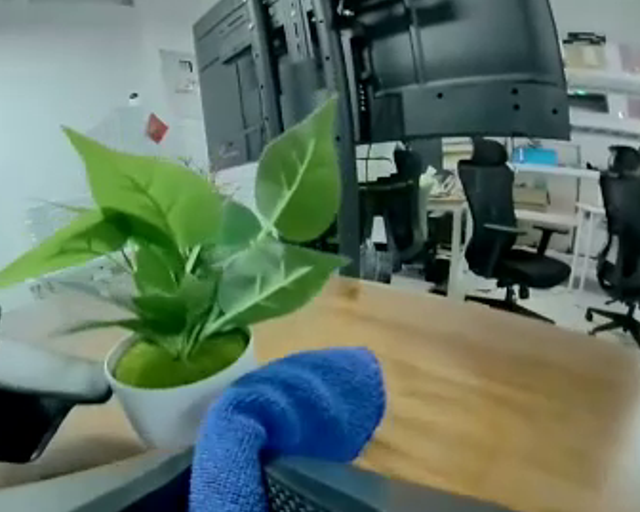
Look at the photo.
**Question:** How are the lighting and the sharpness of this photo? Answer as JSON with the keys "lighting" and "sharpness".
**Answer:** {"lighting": "bright", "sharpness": "slightly blurry"}

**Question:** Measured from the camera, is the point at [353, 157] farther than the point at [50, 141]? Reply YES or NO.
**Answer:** NO.

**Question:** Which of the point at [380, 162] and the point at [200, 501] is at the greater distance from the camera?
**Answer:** The point at [380, 162].

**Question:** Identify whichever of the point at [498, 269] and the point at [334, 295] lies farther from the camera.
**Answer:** The point at [498, 269].

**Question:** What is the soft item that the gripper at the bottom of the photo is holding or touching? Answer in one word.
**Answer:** Cloth

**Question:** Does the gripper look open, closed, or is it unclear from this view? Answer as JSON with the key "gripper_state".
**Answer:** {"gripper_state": "unclear"}

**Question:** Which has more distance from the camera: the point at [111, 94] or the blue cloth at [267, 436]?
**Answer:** The point at [111, 94].

